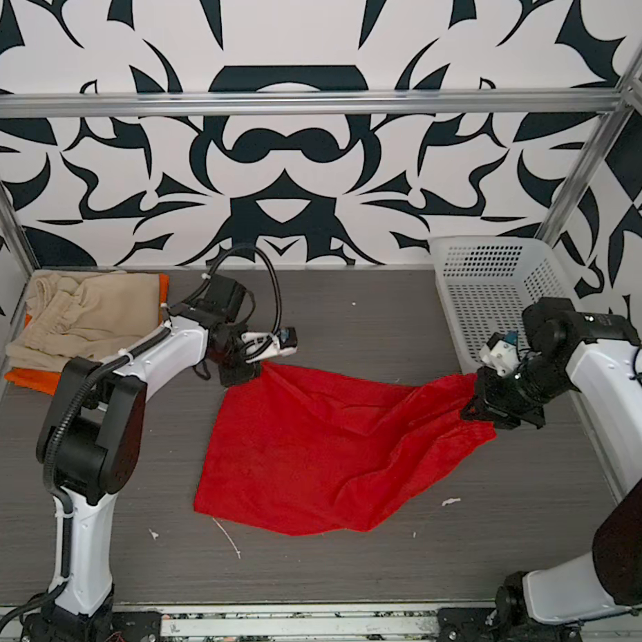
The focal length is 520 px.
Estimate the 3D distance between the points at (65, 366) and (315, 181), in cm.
73.4
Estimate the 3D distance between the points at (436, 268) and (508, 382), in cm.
43.8
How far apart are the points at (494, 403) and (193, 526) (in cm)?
50.7
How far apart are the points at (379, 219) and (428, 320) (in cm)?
26.4
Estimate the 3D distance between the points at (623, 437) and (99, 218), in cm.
104.9
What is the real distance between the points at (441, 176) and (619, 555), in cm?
83.2
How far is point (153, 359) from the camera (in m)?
0.618
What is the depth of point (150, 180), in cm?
110.4
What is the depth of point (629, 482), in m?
0.480
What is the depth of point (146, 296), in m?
1.130
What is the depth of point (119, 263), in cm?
128.6
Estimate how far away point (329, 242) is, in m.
1.241
